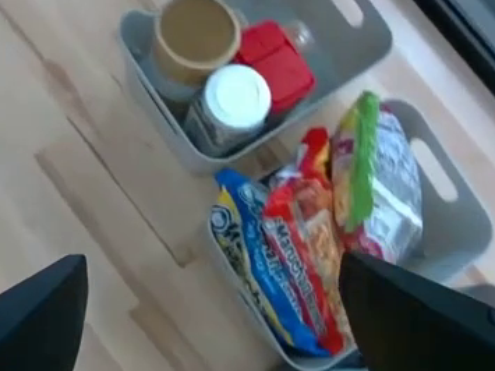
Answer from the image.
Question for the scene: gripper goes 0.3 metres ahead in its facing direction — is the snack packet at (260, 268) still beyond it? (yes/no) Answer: no
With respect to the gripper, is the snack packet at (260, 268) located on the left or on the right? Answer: right
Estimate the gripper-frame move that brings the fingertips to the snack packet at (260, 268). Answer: right 0.039 metres; down 0.085 metres; forward 0.157 metres
